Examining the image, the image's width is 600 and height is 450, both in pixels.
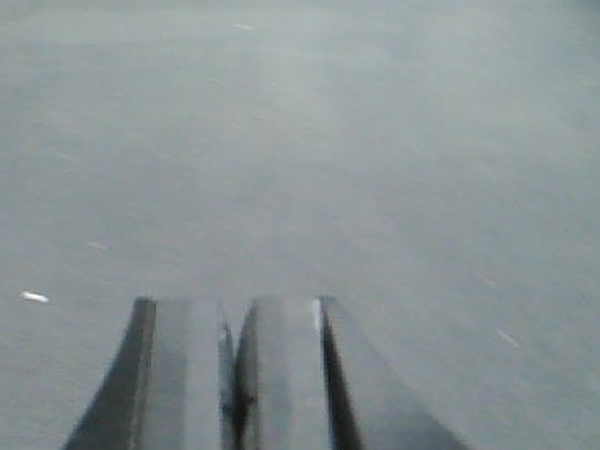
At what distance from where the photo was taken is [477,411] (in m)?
0.334

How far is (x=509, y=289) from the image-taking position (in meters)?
0.394

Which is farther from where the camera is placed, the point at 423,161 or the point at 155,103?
the point at 155,103

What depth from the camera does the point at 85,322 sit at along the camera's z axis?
1.183ft

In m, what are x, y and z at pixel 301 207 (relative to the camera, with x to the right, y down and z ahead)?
(0.001, -0.010, 0.442)

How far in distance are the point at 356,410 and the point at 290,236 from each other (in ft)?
1.097

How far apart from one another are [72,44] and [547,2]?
40.2cm

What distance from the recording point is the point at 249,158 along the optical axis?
481 mm

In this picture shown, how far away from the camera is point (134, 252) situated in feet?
1.321

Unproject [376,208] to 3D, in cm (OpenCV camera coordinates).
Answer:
(4.1, -0.9, 44.4)

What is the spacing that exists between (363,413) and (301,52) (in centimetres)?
54.0

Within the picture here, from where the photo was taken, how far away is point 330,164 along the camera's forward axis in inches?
18.80

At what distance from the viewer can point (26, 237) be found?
408 mm

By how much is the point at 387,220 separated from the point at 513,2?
349 millimetres

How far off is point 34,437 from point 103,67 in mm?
330

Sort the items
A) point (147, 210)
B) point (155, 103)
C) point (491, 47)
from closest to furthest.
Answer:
point (147, 210)
point (155, 103)
point (491, 47)

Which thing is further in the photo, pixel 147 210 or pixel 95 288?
pixel 147 210

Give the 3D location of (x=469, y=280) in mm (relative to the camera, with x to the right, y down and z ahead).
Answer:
(80, 26, 399)

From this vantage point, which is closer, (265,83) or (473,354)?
(473,354)

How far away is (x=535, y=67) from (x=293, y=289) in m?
0.308

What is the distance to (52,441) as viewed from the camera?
30.8 cm

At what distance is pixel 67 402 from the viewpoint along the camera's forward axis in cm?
32.4

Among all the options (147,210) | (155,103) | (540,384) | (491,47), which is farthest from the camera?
(491,47)
